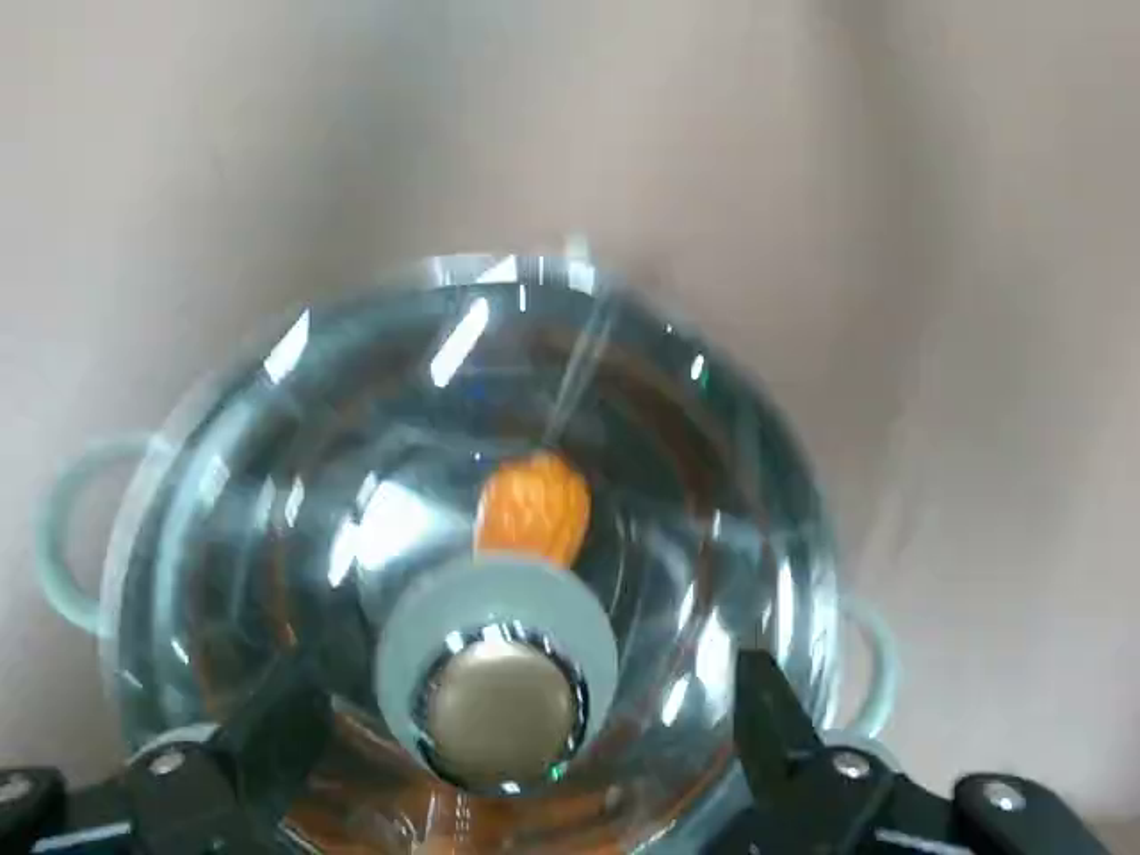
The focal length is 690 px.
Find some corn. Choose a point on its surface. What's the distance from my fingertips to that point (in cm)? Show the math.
Where the fingertips would meet: at (536, 661), depth: about 15.6 cm
Corn: at (528, 504), depth: about 27.5 cm
Forward = object depth - fingertip depth = 27.5 - 15.6 = 11.9 cm
Right of the fingertips: about -1.0 cm
Down from the fingertips: about -2.4 cm
Straight-line distance = sqrt(forward^2 + right^2 + down^2) = sqrt(11.9^2 + (-1.0)^2 + (-2.4)^2) = 12.2 cm
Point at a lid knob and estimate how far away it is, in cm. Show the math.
Position in the image: (497, 708)
Edge pixels: (465, 786), (540, 634)
Span in pixels = sqrt((540 - 465)^2 + (786 - 634)^2) = 169 px
Actual span: about 4.1 cm
Distance = focal length * actual span / span in pixels = 690 * 4.1 / 169 = 16.7 cm
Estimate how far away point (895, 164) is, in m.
0.376
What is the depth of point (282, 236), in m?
0.343
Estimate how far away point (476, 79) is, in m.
0.350
